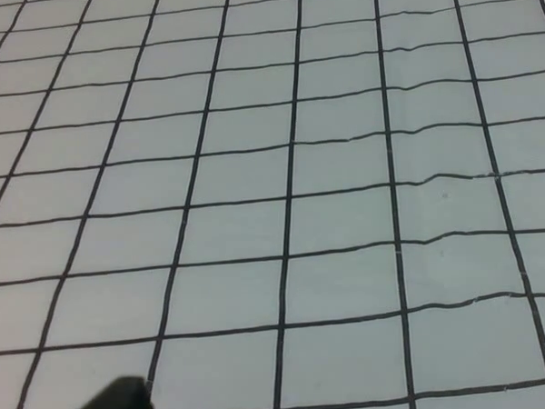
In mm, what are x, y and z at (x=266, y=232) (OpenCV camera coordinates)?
(-2, 12, 356)

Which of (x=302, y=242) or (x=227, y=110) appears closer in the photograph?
(x=302, y=242)

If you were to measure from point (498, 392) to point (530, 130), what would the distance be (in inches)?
5.95

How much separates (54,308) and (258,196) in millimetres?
99

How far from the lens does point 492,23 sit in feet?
1.496

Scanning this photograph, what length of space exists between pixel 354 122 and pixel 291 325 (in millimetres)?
132

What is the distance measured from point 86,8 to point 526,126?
1.000 ft

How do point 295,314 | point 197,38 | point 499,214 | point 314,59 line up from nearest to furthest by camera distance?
point 295,314 → point 499,214 → point 314,59 → point 197,38

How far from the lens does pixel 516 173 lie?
35.7cm

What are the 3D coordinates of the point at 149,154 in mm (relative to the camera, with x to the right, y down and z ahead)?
(-61, -25, 415)

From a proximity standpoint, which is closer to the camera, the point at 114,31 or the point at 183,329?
the point at 183,329

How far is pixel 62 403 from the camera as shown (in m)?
0.305

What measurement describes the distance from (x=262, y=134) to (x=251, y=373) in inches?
5.84

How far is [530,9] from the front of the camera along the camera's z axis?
45.9cm

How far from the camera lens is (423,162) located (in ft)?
1.226

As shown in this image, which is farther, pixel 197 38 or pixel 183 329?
pixel 197 38

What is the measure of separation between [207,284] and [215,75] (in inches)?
6.32

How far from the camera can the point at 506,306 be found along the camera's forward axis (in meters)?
0.300

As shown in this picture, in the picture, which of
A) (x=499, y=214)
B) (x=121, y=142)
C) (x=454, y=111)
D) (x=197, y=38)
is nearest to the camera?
(x=499, y=214)

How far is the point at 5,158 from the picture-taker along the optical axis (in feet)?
1.417

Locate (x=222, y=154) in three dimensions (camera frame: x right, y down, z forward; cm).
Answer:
(-2.4, -2.4, 40.4)

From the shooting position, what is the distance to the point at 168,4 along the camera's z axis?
53.4 centimetres

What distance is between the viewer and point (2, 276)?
36.4 cm
